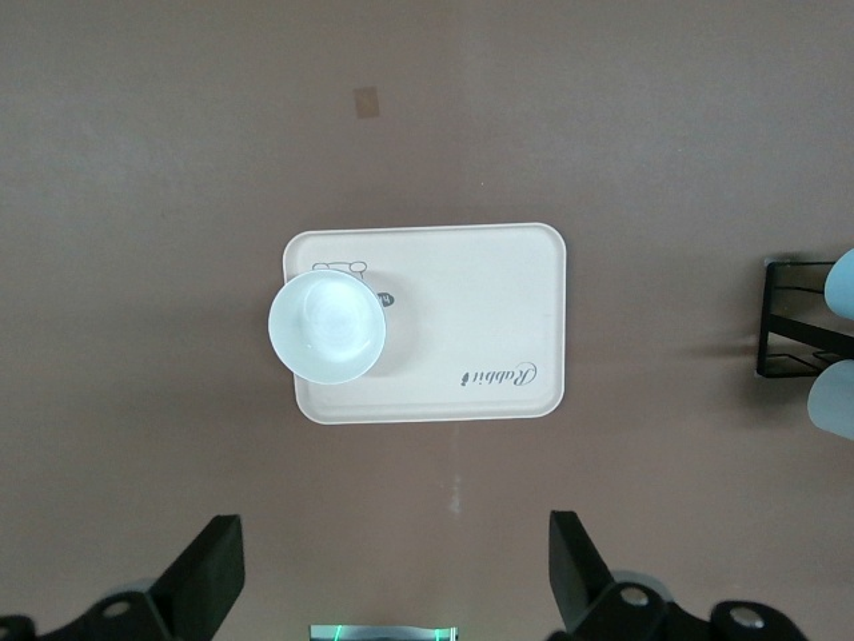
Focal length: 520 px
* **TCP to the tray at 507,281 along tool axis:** 0.41 meters
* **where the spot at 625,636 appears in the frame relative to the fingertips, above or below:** below
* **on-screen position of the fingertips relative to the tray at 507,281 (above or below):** below
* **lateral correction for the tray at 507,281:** right
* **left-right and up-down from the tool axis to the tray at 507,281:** 0.09 meters right, then 0.08 meters up
